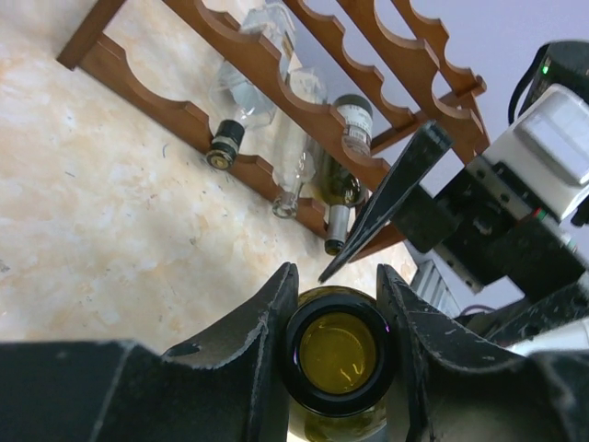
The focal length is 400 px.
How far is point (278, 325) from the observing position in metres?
0.090

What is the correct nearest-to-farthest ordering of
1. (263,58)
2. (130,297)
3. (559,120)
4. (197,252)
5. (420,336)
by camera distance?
1. (420,336)
2. (559,120)
3. (130,297)
4. (263,58)
5. (197,252)

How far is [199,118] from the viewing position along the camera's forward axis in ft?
1.406

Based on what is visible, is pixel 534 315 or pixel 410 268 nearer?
pixel 534 315

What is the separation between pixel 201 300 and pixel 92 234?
0.110 meters

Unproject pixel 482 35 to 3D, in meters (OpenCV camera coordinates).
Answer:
(0.333, -0.329, 0.668)

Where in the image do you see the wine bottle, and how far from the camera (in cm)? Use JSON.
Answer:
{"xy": [339, 351], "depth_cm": 9.5}

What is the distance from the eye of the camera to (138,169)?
395mm

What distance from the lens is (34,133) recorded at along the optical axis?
338 millimetres

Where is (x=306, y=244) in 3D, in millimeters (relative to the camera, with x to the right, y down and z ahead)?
(18, 32, 547)

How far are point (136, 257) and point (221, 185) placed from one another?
14.3cm

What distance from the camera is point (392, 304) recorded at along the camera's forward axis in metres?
0.102

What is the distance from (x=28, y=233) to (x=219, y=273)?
166mm

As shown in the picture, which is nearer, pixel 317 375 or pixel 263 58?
pixel 317 375

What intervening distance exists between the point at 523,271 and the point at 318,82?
490 millimetres

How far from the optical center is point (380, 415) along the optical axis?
0.099 meters

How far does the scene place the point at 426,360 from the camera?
62 millimetres

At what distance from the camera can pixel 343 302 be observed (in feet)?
0.320
